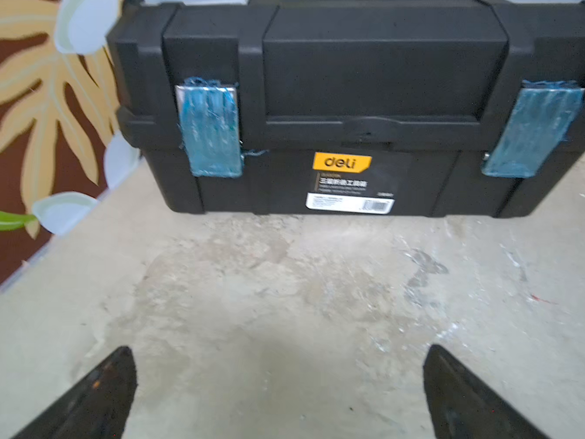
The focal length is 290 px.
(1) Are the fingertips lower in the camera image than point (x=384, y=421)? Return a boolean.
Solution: false
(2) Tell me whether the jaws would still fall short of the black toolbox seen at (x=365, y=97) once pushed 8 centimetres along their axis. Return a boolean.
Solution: true
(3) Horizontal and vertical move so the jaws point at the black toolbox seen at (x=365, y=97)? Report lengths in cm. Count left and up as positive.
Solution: [-6.3, +5.0]
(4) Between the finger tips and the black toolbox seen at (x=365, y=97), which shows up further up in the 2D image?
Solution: the black toolbox seen at (x=365, y=97)
